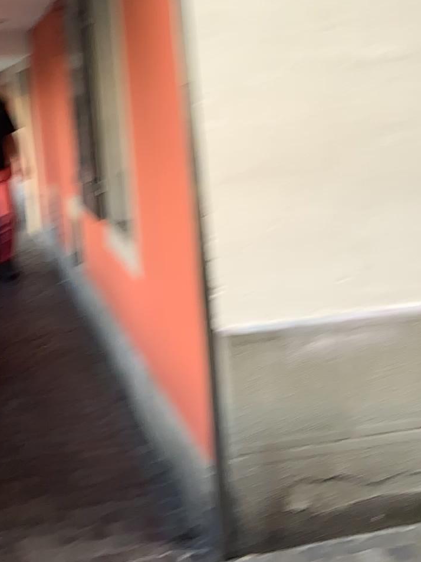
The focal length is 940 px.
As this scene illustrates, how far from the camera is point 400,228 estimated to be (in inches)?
117

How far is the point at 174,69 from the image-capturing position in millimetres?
2807

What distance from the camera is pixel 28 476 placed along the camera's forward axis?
12.1 feet

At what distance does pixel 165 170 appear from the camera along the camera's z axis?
9.92 feet

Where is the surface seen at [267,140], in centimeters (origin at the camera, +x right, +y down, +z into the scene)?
(17, -42, 282)

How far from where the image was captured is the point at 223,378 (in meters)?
2.87

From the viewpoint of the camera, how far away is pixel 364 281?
295 centimetres

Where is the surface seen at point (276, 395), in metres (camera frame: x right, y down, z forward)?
(0.20, 0.35, 2.92)

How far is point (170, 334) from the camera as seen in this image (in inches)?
130

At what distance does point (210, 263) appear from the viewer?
283 centimetres

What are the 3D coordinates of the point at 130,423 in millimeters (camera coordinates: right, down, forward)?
(-352, 624, 4213)

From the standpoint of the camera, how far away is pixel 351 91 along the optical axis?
9.38 feet
